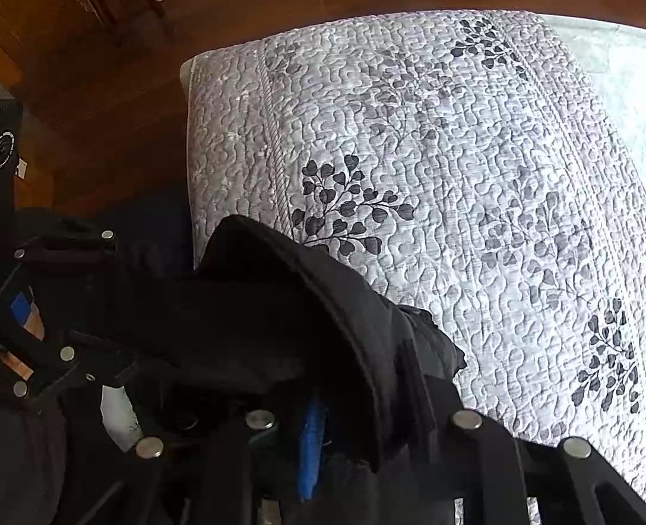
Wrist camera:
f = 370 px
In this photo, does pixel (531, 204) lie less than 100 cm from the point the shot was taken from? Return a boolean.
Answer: true
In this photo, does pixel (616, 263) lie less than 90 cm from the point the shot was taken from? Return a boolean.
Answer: true
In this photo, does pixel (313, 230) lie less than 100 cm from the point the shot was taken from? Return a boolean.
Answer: true
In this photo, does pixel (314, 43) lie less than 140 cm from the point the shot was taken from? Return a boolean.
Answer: true
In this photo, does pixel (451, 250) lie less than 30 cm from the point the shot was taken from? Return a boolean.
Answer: false
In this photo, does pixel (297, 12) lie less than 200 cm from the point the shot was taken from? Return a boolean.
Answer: true
